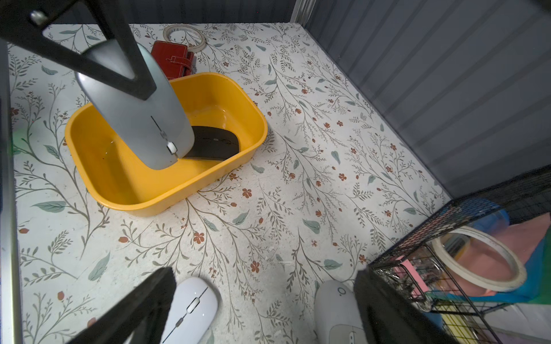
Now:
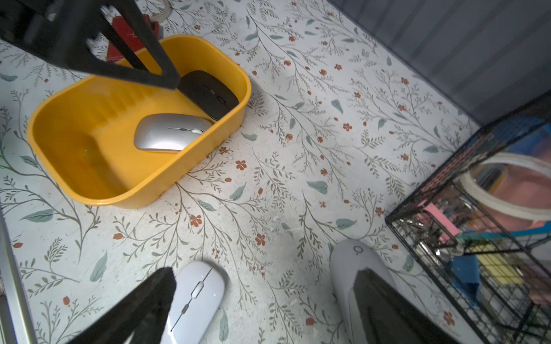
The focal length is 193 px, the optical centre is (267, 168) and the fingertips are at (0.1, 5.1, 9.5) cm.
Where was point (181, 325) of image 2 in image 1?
[173, 338]
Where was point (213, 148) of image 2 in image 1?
[225, 173]
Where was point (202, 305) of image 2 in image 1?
[195, 322]
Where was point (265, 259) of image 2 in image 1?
[257, 286]
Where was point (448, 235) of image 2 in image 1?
[419, 290]
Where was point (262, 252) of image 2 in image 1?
[255, 279]
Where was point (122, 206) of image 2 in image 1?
[133, 213]
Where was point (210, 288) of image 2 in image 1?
[204, 306]
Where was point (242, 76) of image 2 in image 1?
[259, 116]
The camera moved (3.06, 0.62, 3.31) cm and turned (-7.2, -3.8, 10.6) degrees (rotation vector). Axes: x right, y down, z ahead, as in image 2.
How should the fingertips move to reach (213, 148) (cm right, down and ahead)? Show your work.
In image 1: (225, 173)
Lens distortion: small
With the camera's turn undone = (225, 173) rotated by (7.2, 3.8, -10.6) degrees = (237, 155)
Shift in x = 237 - 213 = 24 px
Pixels from centre = 237 - 267 = -30 px
Depth = (focal length * move right - pixels from centre * move ahead) / shift = (193 * 3.06 - (-30) * 3.31) / 24 = (590.58 - (-99.3)) / 24 = 689.88 / 24 = 28.7 cm
Right of the camera ≈ -8.0 cm
Down from the camera ≈ -2.8 cm
Offset = (right, down, depth) - fingertips = (-8.0, -2.8, 28.7) - (0.1, 5.1, 9.5) = (-8.1, -7.9, 19.2) cm
Would the fingertips close on that exact spot? no
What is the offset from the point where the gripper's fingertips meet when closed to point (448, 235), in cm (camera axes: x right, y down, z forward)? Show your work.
In image 1: (419, 290)
Lens distortion: small
With the camera's turn undone = (419, 290) rotated by (7.2, 3.8, -10.6) degrees = (449, 234)
Shift in x = 449 - 448 = 1 px, too small to triangulate
Depth ≈ 23.9 cm
Right of the camera ≈ 22.5 cm
Down from the camera ≈ 7.7 cm
Offset = (right, down, depth) - fingertips = (22.5, 7.7, 23.9) - (0.1, 5.1, 9.5) = (22.4, 2.6, 14.4) cm
Would the fingertips close on that exact spot? no
